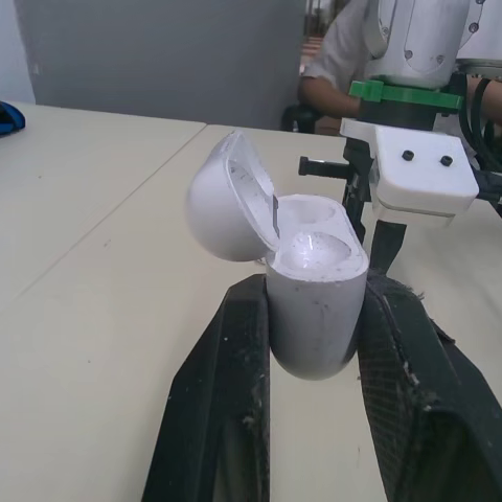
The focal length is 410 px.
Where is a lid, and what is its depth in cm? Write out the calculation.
Location: (230, 204)
Edges: (207, 159), (257, 258)
Apparent span = √((257 - 207)² + (258 - 159)²) = 111 px
Actual span ≈ 2.2 cm
Distance from the camera = focal length × actual span / apparent span = 410 × 2.2 / 111 = 8.1 cm
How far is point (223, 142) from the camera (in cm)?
8.9
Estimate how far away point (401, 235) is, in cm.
24.7
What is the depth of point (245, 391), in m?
0.060
